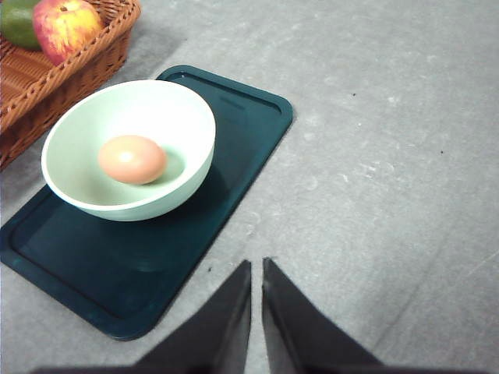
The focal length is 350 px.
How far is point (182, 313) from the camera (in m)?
0.260
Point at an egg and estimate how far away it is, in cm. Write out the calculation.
Location: (131, 160)
Edges: (98, 154), (166, 164)
Apparent span = sqrt((166 - 98)^2 + (164 - 154)^2) = 69 px
Physical span: about 5.4 cm
Depth = focal length * physical span / apparent span = 350 * 5.4 / 69 = 27.4 cm
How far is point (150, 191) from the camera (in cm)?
31.2
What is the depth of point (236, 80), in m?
0.399
